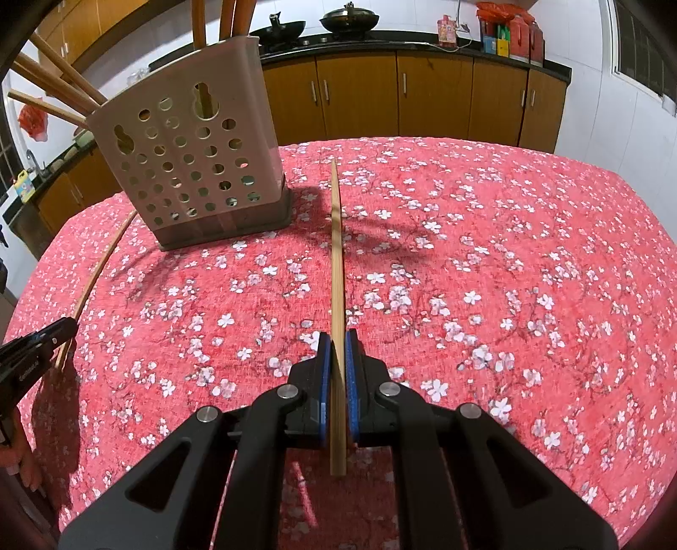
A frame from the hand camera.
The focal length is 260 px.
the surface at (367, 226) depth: 186 mm.
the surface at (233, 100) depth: 117 mm.
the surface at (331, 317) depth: 138 mm.
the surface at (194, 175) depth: 151 mm.
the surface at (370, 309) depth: 141 mm.
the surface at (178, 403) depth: 111 mm.
